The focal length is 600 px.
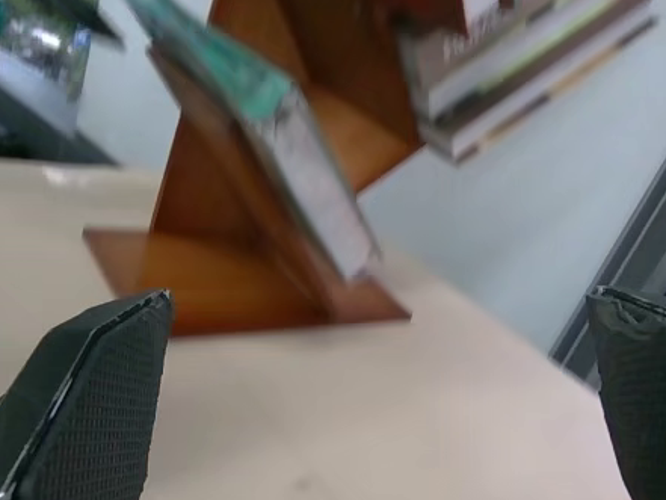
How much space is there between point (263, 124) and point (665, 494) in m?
0.308

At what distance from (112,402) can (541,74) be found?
497mm

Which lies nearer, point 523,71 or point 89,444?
point 89,444

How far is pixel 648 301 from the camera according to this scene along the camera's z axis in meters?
0.088

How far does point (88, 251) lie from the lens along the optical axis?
0.505 metres

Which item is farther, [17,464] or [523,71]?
[523,71]

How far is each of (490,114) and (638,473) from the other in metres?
0.445

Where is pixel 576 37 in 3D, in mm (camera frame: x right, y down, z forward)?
(203, -178, 497)

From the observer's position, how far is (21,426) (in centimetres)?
6.2

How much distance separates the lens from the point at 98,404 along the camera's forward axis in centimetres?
7.2

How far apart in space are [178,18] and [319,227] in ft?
0.546

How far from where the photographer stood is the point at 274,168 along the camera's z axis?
1.268 ft

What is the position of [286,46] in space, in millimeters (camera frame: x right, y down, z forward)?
(-44, -191, 558)

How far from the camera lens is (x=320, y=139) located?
0.384 meters

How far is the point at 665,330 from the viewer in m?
0.078

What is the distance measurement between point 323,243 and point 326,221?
0.063 ft

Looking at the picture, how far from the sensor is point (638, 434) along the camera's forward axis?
0.085 metres

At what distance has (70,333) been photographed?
0.251ft

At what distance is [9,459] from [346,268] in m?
0.387

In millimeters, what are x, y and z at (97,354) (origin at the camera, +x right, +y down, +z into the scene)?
(-29, 13, 73)
